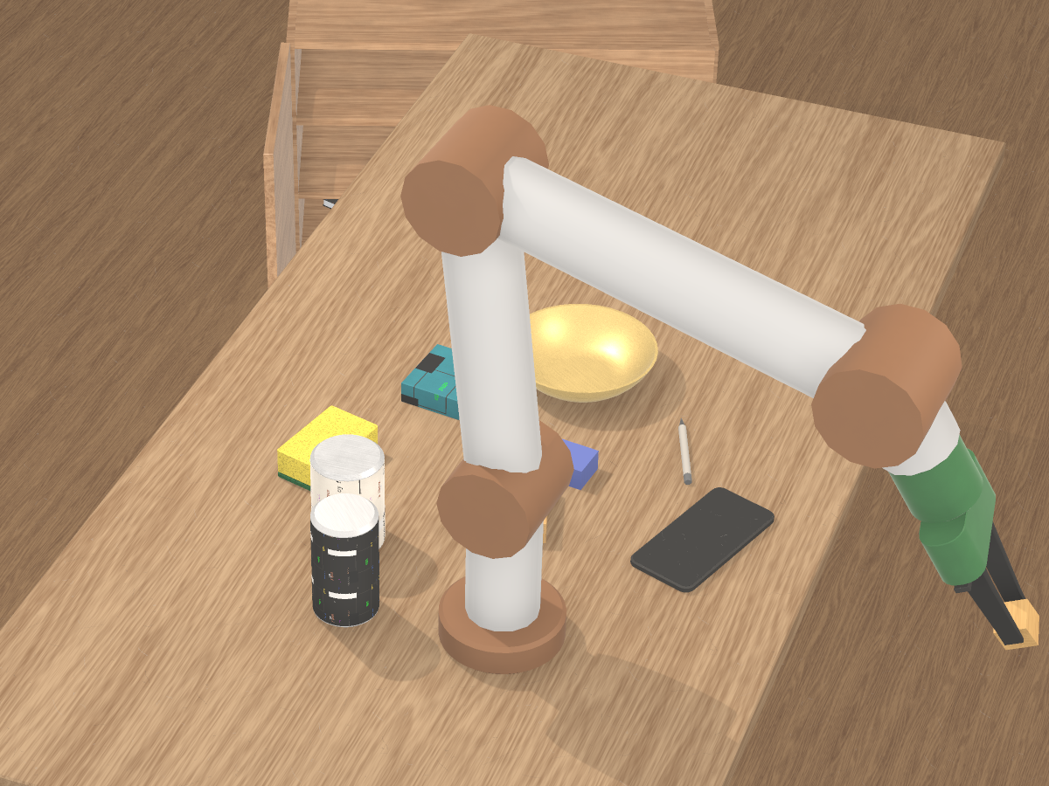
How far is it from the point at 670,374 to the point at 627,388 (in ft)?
0.32

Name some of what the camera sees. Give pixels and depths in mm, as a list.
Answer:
- phone (702, 540): 2889 mm
- bowl (589, 352): 3153 mm

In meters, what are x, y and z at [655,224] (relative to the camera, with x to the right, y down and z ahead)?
(0.111, -0.144, 2.406)

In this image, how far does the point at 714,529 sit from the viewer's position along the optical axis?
2.90 m

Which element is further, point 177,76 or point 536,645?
point 177,76

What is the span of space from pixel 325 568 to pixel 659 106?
1.07 meters

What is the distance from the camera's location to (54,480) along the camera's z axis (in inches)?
174.24

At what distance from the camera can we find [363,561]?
8.962 ft

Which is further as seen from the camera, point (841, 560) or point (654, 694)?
point (841, 560)

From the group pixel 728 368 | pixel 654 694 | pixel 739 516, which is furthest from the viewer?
pixel 728 368

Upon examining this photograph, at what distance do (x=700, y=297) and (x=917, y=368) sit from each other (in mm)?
196

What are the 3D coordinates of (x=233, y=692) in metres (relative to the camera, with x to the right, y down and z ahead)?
(-0.277, 0.285, 2.701)

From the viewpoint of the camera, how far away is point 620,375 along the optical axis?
3.12 m

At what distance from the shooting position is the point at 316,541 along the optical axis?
8.945ft

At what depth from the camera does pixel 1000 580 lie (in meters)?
2.49

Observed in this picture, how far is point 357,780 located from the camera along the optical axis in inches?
102.75

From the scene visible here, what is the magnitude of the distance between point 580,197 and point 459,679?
0.55 m

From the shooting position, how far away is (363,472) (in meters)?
2.80
